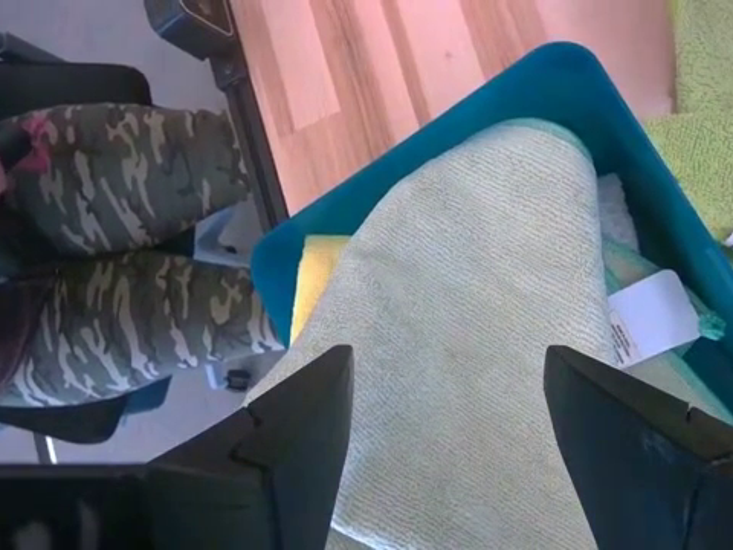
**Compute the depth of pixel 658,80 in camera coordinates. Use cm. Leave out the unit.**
23.9

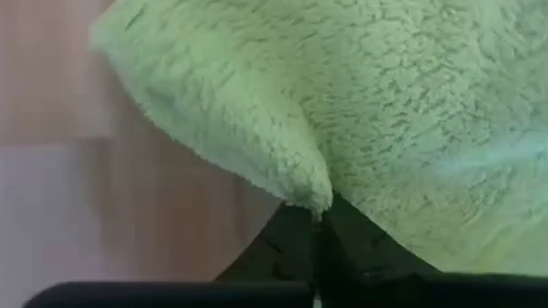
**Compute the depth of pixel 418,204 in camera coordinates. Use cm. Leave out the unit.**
11.8

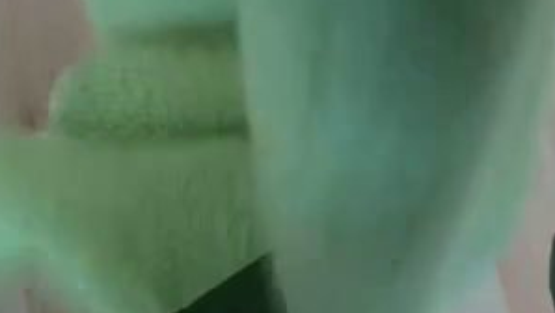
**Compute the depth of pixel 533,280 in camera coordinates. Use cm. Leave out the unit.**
24.6

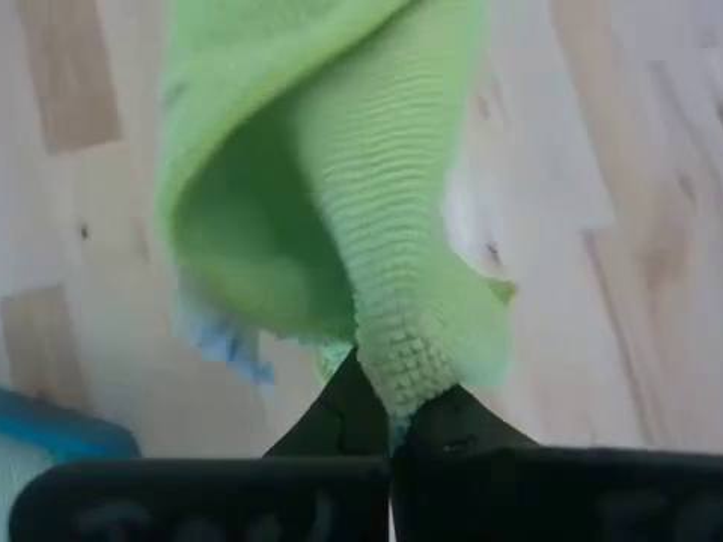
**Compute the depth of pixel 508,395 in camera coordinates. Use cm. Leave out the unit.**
27.4

